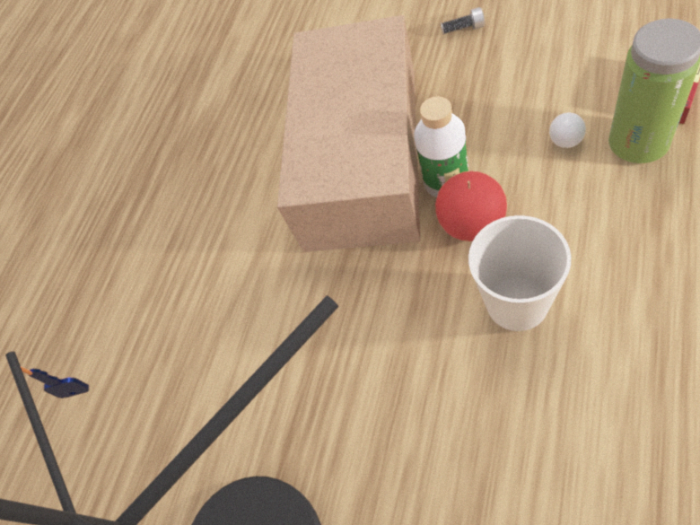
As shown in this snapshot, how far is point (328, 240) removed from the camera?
2.185 ft

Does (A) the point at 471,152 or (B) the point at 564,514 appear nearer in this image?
(B) the point at 564,514

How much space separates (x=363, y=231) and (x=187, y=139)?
316 mm

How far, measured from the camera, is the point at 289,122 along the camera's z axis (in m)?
0.66

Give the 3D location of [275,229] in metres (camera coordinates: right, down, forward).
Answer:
(-0.088, -0.039, 0.716)

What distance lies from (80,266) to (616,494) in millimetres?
635

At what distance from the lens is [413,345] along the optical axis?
0.61 m

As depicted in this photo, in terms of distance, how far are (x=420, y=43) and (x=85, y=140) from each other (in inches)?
19.03

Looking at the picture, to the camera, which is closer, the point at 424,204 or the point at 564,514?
the point at 564,514

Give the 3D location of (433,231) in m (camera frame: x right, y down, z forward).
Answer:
(0.091, -0.034, 0.668)

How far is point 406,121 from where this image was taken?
0.63m

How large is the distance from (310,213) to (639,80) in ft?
1.08

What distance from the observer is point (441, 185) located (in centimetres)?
66.3

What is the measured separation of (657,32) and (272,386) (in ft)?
1.61

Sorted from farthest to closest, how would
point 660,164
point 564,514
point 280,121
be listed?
point 280,121 > point 660,164 > point 564,514

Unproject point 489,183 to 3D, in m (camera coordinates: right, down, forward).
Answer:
(0.139, -0.079, 0.608)

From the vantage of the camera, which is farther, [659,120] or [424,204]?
[424,204]

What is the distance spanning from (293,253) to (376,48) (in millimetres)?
248

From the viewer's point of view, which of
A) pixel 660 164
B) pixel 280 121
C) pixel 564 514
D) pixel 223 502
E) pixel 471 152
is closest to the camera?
pixel 564 514

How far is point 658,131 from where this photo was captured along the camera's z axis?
60.0cm

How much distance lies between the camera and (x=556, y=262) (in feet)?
1.80

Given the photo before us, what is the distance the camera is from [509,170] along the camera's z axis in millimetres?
684

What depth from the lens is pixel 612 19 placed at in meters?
0.75
